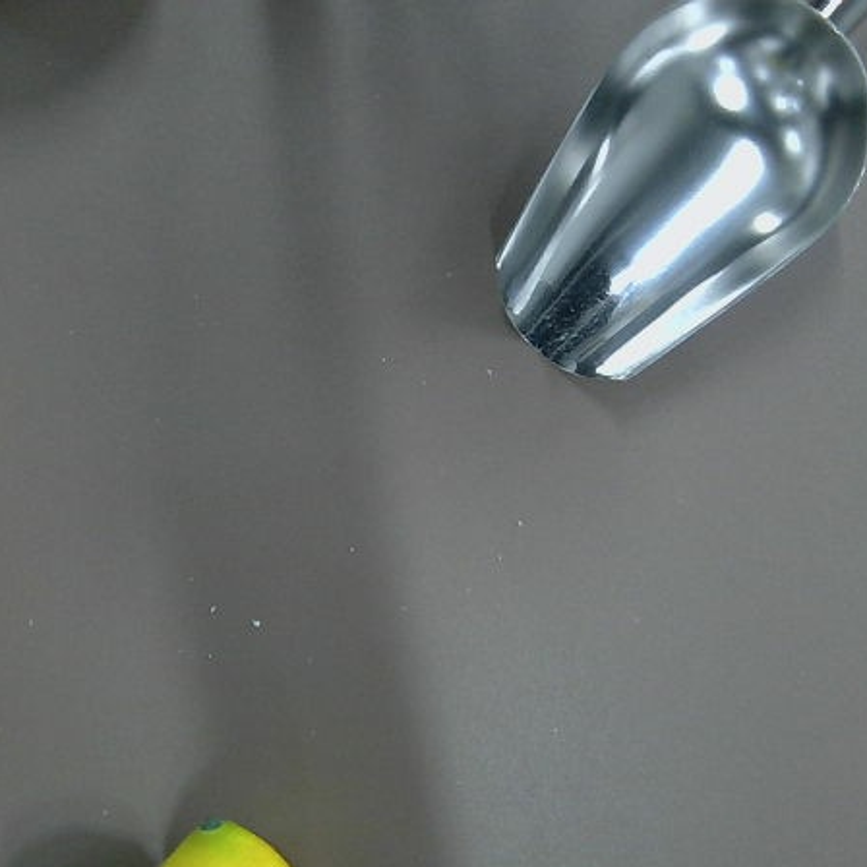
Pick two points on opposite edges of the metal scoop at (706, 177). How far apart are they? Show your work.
Physical size ≈ 9.8 cm
Edge pixels: (589, 99), (808, 245)
Size in pixels = √((808 - 589)² + (245 - 99)²) = 263 px
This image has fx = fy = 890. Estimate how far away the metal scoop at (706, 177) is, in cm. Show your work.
Distance from the camera = focal length · physical size / size in pixels = 890 · 9.8 / 263 = 33.2 cm
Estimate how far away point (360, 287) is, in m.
0.37
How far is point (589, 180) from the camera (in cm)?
33.8
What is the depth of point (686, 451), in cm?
36.4
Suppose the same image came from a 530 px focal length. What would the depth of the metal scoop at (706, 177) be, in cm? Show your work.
Distance from the camera = focal length · physical size / size in pixels = 530 · 9.8 / 263 = 19.7 cm
